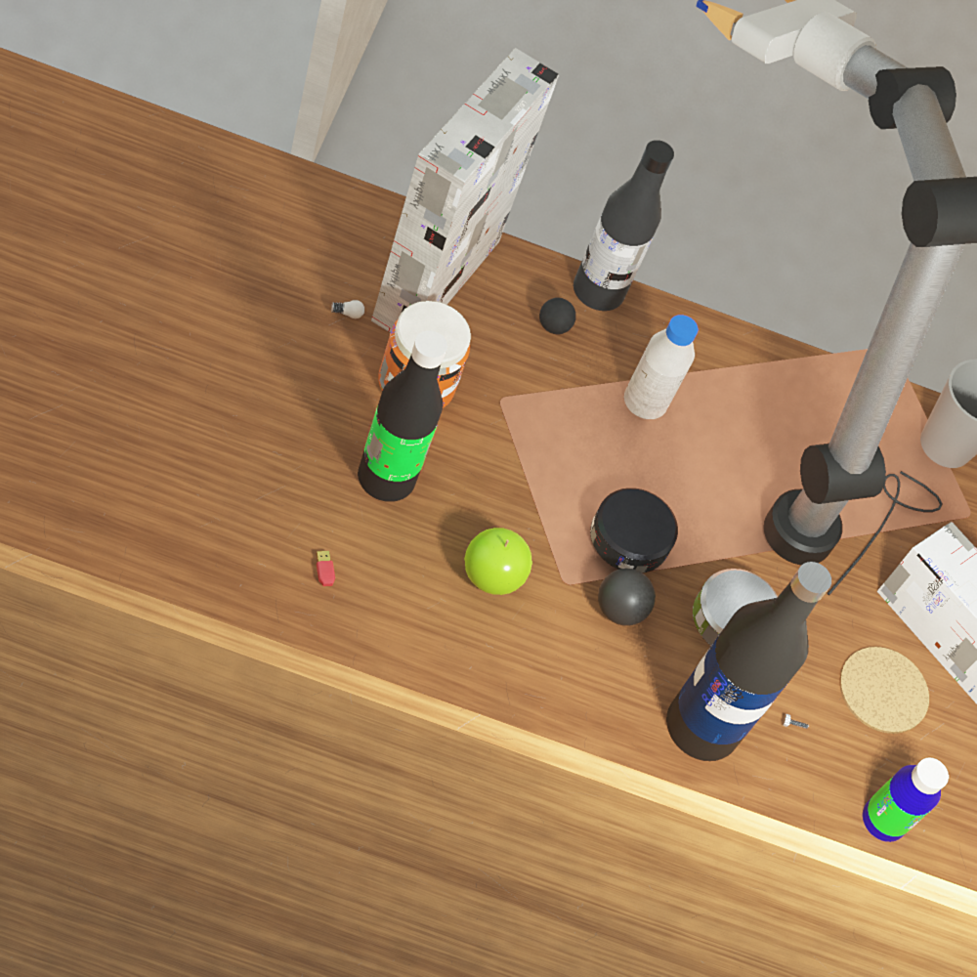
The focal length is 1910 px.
depth reading for the ball at pixel (557, 316) (feet) = 6.7
distance camera to the bottle at pixel (623, 233) (feet) = 6.5
the bulb at pixel (349, 309) distance to camera (feet) = 6.6
the bottle at pixel (623, 233) est. width (feet) = 0.2
